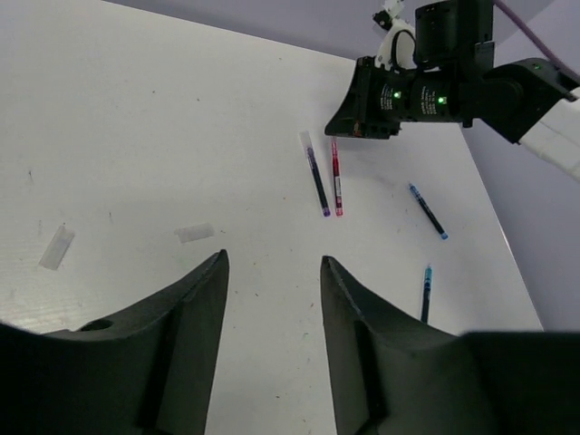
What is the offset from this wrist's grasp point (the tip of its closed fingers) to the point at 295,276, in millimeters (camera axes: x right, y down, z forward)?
(15, 57, 315)

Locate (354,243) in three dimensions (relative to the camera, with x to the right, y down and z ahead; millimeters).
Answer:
(99, 35, 532)

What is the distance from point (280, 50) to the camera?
0.61m

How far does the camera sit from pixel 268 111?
54.4 centimetres

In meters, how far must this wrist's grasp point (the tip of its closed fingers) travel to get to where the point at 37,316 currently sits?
0.29

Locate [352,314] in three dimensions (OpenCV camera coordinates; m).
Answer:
(0.015, 0.023, 0.085)

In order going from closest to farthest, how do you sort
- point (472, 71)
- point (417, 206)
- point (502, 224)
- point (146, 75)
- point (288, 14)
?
point (472, 71), point (146, 75), point (288, 14), point (417, 206), point (502, 224)

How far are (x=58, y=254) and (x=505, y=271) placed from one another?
0.74 m

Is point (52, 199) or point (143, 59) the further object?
point (143, 59)

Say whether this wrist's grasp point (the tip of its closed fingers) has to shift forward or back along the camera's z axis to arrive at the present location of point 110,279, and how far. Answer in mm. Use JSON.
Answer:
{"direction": "forward", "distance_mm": 211}

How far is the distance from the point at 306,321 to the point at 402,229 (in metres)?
0.25

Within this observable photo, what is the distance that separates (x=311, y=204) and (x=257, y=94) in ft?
0.62

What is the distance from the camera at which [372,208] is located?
576 mm

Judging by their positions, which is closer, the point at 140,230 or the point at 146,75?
the point at 140,230

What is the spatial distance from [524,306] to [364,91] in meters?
0.54

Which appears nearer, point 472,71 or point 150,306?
point 150,306

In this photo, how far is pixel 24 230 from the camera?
1.117 feet

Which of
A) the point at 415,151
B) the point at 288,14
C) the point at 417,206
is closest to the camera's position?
the point at 288,14

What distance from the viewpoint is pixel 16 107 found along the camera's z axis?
37.7 cm

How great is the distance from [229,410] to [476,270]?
50.4 centimetres

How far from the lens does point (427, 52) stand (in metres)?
0.37

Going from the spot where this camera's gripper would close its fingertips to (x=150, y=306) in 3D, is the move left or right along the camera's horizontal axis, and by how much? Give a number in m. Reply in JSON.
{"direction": "left", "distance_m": 0.029}

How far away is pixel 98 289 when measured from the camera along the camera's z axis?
13.87 inches

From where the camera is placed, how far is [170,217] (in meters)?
0.41

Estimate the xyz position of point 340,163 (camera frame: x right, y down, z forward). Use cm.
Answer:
(8.4, -9.2, 57.8)

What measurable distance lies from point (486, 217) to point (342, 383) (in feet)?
2.46

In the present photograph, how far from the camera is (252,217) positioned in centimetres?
46.6
